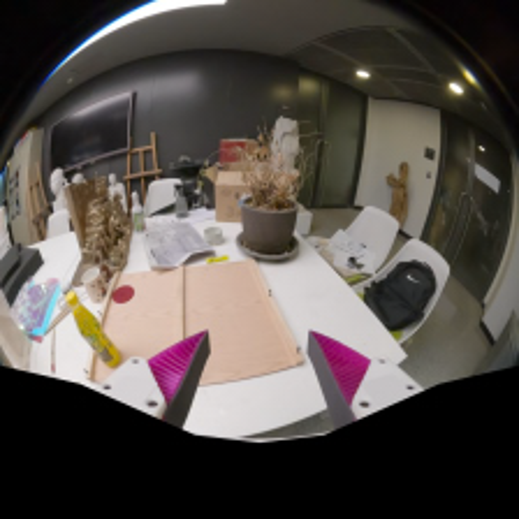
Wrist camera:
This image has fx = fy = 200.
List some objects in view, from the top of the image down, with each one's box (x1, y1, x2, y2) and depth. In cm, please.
- potted dried plant: [241, 130, 308, 255], 71.3 cm
- wooden easel: [123, 132, 162, 209], 212.5 cm
- wooden statue: [387, 162, 408, 227], 264.4 cm
- cardboard box: [215, 171, 248, 222], 100.2 cm
- white chair: [144, 178, 183, 218], 178.2 cm
- white chair: [345, 206, 399, 271], 140.1 cm
- newspaper: [144, 218, 213, 269], 87.0 cm
- newspaper: [329, 229, 375, 276], 143.6 cm
- black backpack: [364, 260, 436, 331], 90.1 cm
- wooden board: [104, 260, 304, 385], 50.9 cm
- white cup: [81, 266, 107, 304], 49.7 cm

